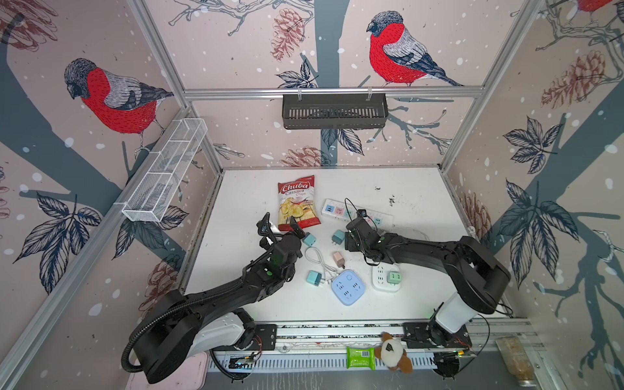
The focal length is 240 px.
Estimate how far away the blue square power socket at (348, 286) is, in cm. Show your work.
Actual span ≈ 10.6 cm
Edges: (337, 297), (359, 275)
Span in the image = √((359 − 337)² + (297 − 275)²) = 31 px
Depth = focal length × actual span ÷ span in the image = 240 × 10.6 ÷ 31 = 82.1 cm
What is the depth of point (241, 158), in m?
1.23
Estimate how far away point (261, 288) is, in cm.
57.6
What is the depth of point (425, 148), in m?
1.20
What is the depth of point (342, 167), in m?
1.27
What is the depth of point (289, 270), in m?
0.66
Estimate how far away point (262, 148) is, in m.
1.20
